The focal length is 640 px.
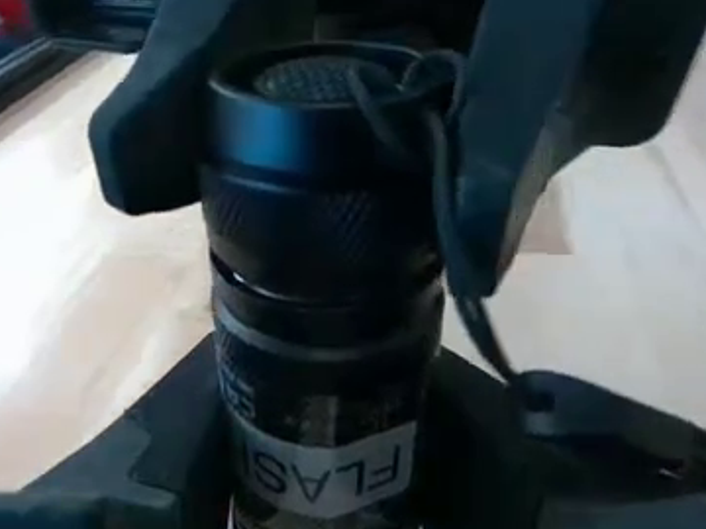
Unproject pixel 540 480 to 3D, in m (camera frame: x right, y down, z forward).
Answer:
(0.018, 0.021, 0.065)

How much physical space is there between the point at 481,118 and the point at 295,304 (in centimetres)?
2.7

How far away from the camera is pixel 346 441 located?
73mm

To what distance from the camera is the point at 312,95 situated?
2.47 inches

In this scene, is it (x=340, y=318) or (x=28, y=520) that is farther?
(x=340, y=318)

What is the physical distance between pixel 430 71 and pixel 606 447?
0.04 meters

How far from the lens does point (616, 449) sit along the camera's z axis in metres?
0.07

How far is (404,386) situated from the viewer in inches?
2.97

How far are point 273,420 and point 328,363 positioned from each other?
0.033ft

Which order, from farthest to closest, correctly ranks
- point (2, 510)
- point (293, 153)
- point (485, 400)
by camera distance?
point (485, 400), point (293, 153), point (2, 510)

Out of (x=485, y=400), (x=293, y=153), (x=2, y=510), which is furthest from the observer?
(x=485, y=400)

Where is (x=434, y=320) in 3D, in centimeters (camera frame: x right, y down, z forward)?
(0.9, 0.7, 7.7)

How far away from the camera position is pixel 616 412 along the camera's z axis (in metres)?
0.07

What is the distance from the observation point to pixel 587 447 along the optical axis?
7.1 centimetres

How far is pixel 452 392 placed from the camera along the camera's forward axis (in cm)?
8.6

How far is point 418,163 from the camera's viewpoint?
0.212ft

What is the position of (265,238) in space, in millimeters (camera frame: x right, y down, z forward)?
(-9, -3, 64)

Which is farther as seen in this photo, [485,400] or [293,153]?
[485,400]

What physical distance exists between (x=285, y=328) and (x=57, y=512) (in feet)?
0.12

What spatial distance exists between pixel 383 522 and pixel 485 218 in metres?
0.04

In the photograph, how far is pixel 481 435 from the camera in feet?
0.25

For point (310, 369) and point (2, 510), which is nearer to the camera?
point (2, 510)

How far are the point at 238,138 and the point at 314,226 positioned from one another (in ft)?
0.04
